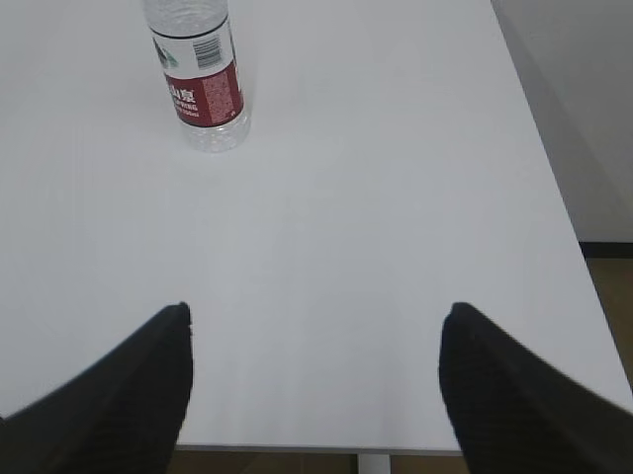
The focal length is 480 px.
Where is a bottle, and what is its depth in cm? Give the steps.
Location: (190, 29)
Edge pixels: (166, 79), (236, 65)
Size in pixels = sqrt((236 - 166)^2 + (79 - 65)^2) = 71 px
Actual size: about 6.0 cm
Distance from the camera = focal length * actual size / size in pixels = 480 * 6.0 / 71 = 40.6 cm
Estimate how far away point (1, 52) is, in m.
0.564
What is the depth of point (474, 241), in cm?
41.6
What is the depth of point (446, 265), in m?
0.402
